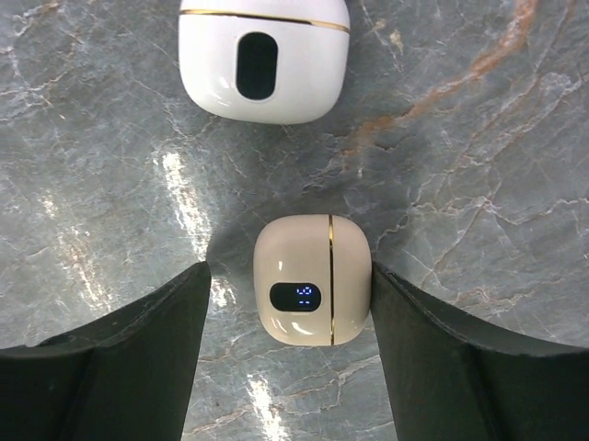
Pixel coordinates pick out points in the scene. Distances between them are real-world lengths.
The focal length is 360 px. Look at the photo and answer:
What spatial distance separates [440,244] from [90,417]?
0.131 meters

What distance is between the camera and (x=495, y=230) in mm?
144

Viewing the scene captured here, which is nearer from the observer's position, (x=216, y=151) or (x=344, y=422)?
(x=216, y=151)

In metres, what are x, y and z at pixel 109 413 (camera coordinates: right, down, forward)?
(-0.035, 0.037, 0.068)

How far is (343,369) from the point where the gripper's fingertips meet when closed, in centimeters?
6.0

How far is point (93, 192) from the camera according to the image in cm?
14.7

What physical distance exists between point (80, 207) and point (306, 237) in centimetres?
9.7

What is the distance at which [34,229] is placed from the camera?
0.505 feet

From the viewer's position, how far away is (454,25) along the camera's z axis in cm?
12.2

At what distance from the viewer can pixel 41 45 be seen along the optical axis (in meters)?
0.130

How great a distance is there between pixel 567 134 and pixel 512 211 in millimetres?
33

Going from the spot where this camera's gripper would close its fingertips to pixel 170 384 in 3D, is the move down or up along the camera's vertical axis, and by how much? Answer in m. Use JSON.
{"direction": "down", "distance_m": 0.025}

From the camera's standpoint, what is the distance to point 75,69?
13.2 cm

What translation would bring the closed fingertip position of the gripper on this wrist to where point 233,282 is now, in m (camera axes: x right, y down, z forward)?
(-0.024, 0.006, 0.009)

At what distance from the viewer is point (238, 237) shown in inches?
5.93

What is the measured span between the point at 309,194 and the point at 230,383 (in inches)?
4.06

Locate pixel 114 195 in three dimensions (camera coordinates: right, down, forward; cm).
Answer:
(-7.3, -1.1, 14.7)

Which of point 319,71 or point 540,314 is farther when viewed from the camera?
point 540,314

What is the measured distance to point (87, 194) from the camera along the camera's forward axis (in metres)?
0.148

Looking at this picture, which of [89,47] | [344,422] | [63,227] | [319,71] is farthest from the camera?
[344,422]

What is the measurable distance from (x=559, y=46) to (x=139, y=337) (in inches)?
6.24

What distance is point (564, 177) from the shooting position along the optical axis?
136mm

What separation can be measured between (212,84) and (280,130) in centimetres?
3.3

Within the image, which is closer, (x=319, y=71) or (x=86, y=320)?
(x=319, y=71)

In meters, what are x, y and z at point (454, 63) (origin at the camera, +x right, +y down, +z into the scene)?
(0.057, -0.056, 0.126)

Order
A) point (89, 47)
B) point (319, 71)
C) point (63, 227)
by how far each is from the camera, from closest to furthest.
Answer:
1. point (319, 71)
2. point (89, 47)
3. point (63, 227)

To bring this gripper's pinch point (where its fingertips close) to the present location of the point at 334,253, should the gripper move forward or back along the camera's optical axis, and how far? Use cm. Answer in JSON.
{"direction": "back", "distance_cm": 2.0}
